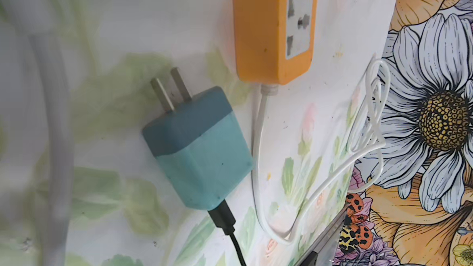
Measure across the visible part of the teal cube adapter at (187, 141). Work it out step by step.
Real size ~ 4.6 cm
Edge pixels: (156, 158), (235, 116)
Size in the image = sqrt((235 - 156)**2 + (158 - 116)**2) = 89 px
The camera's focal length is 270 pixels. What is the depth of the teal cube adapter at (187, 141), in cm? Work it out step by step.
Distance from the camera = focal length * real size / size in the image = 270 * 4.6 / 89 = 14.0 cm
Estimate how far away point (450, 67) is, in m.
0.494
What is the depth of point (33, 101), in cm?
9.2
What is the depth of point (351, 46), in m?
0.346
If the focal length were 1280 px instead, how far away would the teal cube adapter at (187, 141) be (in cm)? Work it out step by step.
Distance from the camera = focal length * real size / size in the image = 1280 * 4.6 / 89 = 66.2 cm
